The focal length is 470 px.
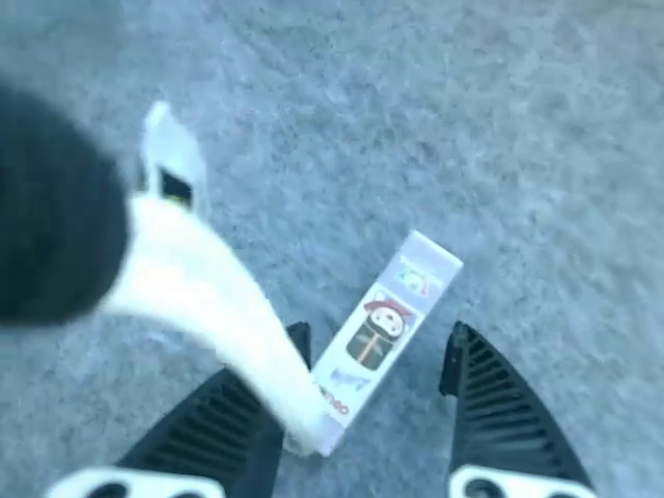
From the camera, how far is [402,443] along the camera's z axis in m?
0.133

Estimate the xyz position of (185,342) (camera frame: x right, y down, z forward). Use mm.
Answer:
(-52, 30, 152)

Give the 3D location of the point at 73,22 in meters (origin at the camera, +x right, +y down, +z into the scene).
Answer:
(-0.112, -0.094, 0.193)

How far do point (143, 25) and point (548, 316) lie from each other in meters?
0.182

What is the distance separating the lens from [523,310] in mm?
136

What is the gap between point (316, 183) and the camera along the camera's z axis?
15.6cm

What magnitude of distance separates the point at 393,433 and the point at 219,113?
122mm

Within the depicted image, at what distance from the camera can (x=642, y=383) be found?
0.417ft

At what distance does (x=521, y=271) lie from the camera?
13.9 cm

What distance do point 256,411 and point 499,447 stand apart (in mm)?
48

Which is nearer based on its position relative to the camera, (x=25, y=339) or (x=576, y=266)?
(x=576, y=266)

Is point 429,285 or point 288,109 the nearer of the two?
point 429,285

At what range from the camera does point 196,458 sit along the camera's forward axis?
0.083m

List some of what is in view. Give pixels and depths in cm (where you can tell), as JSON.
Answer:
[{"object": "white band", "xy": [206, 297]}, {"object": "small white eraser box", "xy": [384, 332], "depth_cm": 13.4}]

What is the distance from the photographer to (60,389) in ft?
0.511

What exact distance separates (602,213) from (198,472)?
0.126 m

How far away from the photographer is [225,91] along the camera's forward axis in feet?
0.559

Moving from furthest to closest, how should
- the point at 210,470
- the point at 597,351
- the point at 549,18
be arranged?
the point at 549,18
the point at 597,351
the point at 210,470
